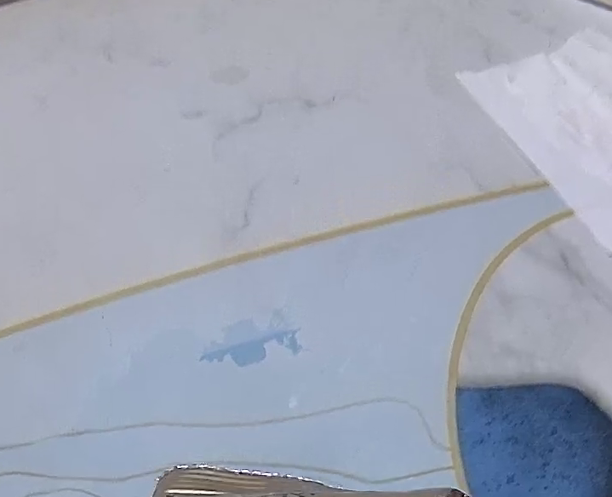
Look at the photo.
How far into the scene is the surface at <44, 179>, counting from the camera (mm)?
I'd estimate 292 millimetres.
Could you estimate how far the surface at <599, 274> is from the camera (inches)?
It's about 10.4 inches away.
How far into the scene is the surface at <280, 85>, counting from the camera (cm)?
I'd estimate 34.4 centimetres.
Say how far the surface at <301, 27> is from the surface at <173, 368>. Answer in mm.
Estimated: 250 millimetres.
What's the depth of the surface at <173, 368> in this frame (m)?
It's 0.225 metres away.
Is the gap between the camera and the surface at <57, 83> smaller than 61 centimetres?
yes
